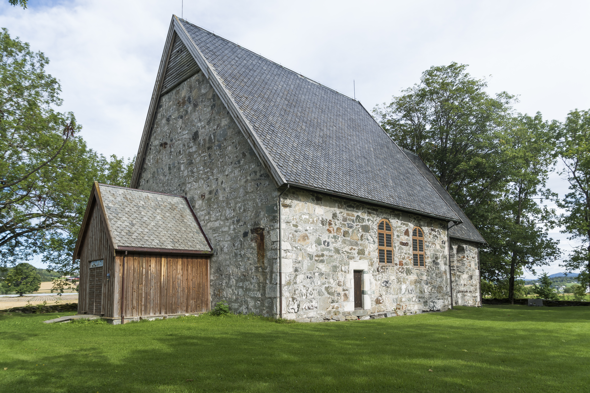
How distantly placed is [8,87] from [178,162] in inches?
383

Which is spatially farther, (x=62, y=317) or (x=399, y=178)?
(x=399, y=178)

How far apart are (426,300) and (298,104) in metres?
9.97

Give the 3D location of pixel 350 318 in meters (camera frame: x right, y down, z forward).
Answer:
(1.86, 4.06, 13.28)

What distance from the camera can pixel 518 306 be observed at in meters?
25.6

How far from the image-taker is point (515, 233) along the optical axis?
91.9ft

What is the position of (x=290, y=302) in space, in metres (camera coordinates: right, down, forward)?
(-0.12, 3.08, 11.63)

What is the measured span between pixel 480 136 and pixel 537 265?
34.2 ft

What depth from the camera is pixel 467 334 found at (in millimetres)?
10195

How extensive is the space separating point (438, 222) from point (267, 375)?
48.0ft

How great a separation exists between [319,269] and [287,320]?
1.99m

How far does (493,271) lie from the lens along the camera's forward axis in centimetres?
3122

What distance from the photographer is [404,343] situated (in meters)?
8.48

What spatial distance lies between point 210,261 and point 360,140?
8.83m

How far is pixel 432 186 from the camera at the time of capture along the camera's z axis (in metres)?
20.2

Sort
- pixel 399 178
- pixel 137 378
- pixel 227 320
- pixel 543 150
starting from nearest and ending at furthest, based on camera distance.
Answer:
pixel 137 378 → pixel 227 320 → pixel 399 178 → pixel 543 150

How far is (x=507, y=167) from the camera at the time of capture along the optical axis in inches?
1107

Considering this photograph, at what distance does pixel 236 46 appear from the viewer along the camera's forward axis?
734 inches

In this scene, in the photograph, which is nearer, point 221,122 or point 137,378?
point 137,378

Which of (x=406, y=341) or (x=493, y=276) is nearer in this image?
(x=406, y=341)

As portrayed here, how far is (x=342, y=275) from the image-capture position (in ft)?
43.5

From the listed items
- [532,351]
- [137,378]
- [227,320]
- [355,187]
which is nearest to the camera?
[137,378]

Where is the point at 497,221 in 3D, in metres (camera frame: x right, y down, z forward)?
(14.80, 1.80, 29.30)
